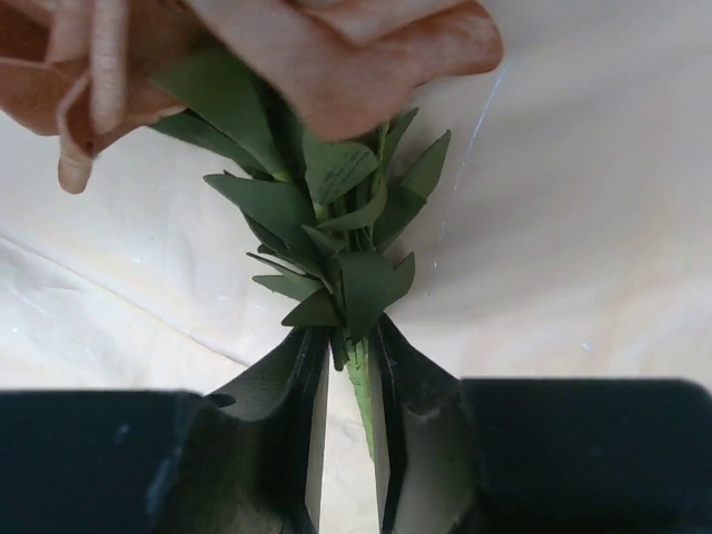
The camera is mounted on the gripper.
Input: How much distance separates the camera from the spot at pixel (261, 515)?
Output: about 5.4 cm
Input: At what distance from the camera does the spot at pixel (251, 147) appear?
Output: about 10.0 cm
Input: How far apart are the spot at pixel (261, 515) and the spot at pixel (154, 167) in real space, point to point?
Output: about 9.7 cm
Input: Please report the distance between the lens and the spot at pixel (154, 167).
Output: about 11.8 cm
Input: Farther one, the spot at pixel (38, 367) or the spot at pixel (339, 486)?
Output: the spot at pixel (339, 486)
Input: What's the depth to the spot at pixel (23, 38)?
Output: about 8.0 cm
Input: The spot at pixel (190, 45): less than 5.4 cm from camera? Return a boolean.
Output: false
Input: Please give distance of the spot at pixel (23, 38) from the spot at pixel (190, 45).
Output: about 2.9 cm
